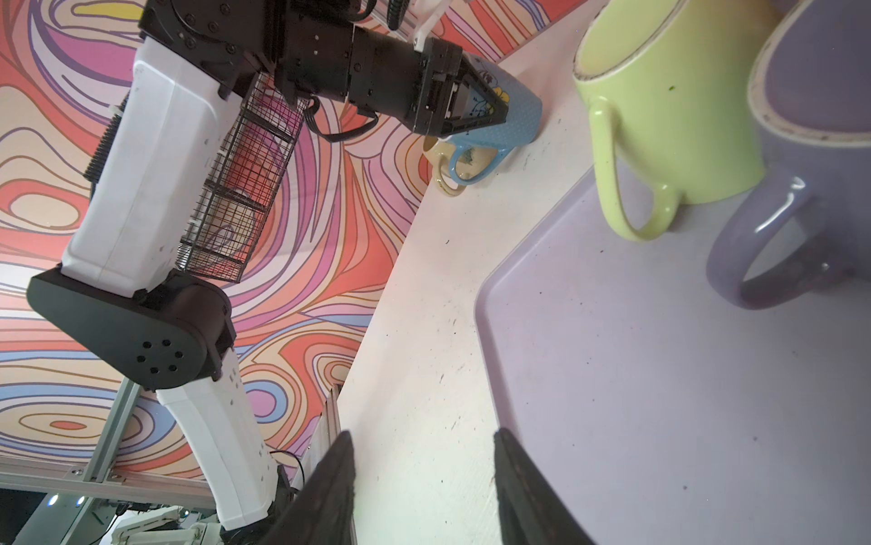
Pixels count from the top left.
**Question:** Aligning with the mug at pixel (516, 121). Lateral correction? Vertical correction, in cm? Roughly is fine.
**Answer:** right: 11, up: 8

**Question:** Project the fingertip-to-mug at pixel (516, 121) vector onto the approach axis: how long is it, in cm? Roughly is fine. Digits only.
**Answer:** 30

